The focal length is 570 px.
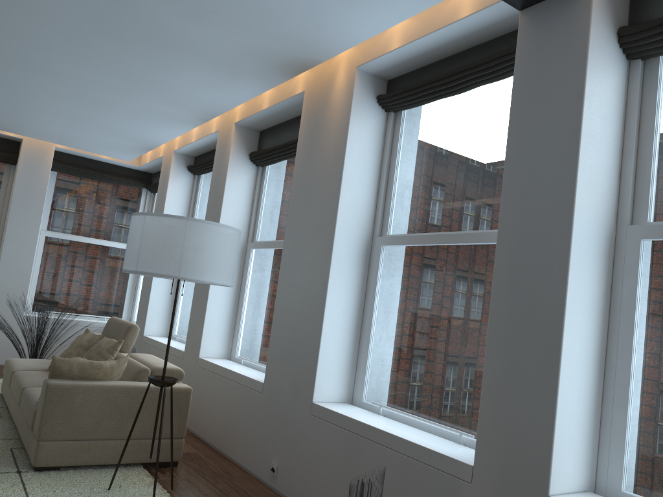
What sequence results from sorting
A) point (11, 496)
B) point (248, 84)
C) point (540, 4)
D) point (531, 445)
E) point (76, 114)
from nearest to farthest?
point (531, 445) → point (540, 4) → point (11, 496) → point (248, 84) → point (76, 114)

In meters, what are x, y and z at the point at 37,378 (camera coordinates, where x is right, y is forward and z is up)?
(-2.50, 4.88, -1.10)

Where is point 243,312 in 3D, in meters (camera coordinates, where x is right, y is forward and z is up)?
(-0.87, 5.62, -0.63)

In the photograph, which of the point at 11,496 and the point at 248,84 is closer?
the point at 11,496

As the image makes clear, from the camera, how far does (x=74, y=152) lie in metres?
8.09

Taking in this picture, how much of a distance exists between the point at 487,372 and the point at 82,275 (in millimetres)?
7180

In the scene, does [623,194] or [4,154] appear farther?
[4,154]

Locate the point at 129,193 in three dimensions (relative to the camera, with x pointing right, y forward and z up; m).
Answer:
(-3.10, 8.80, 0.85)

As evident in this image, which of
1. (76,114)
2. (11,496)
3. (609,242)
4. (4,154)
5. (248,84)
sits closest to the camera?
(609,242)

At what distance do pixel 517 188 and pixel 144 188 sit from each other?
7.31m

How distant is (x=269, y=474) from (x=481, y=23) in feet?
10.7

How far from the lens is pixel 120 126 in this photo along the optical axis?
640 cm

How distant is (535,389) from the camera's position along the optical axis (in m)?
2.44

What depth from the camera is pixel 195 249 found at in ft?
11.1

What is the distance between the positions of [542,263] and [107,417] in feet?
10.0

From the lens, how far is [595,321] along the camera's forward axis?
2513mm

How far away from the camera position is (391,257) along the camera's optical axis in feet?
12.8

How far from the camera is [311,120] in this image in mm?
4443

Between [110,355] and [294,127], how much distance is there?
2.54m

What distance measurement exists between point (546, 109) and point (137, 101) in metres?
4.06

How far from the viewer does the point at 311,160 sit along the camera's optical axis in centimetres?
433

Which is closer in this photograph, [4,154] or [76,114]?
[76,114]

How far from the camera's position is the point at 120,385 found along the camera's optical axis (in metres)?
4.00
